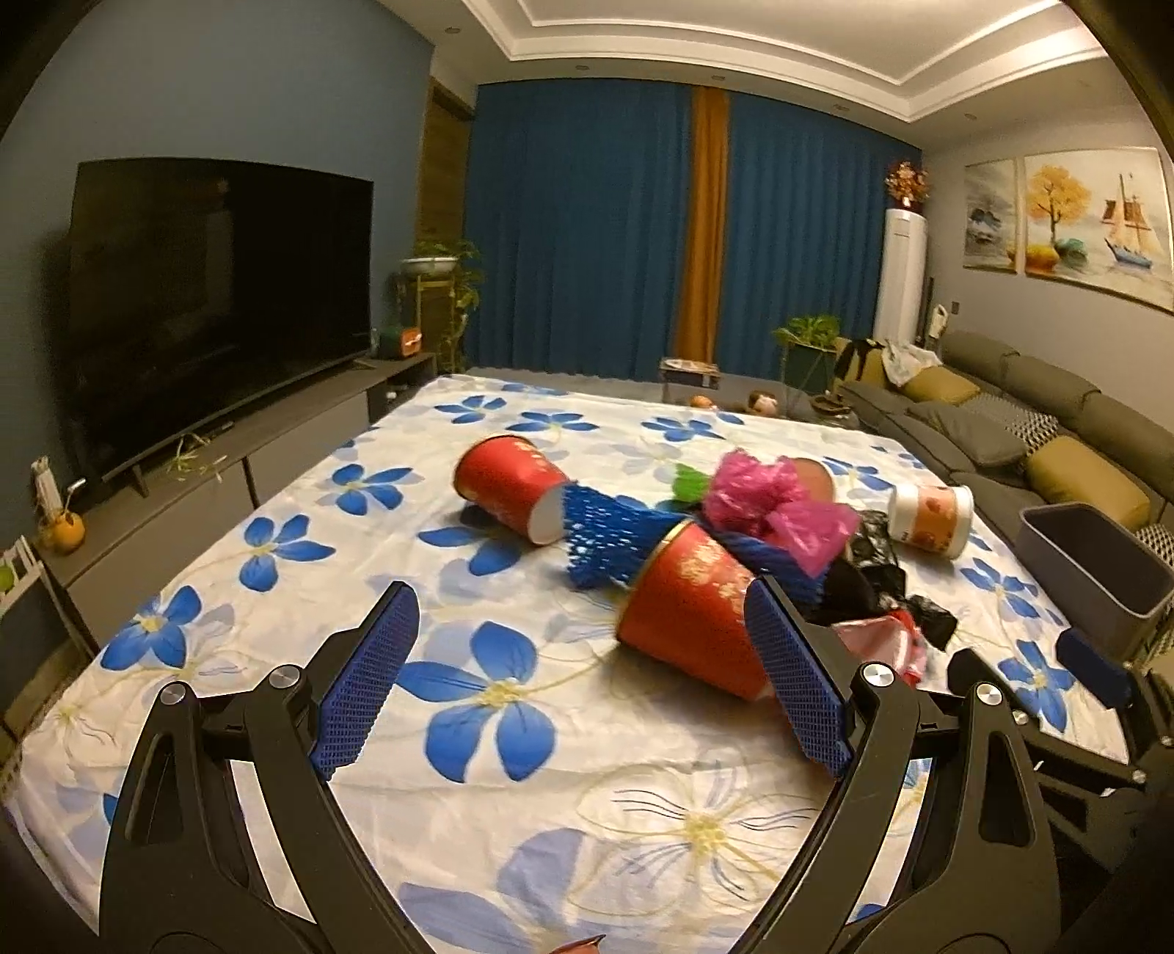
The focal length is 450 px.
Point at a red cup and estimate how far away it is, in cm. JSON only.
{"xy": [503, 475], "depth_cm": 32.5}
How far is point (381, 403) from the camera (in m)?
1.755
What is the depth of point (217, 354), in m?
1.032
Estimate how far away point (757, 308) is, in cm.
304.7
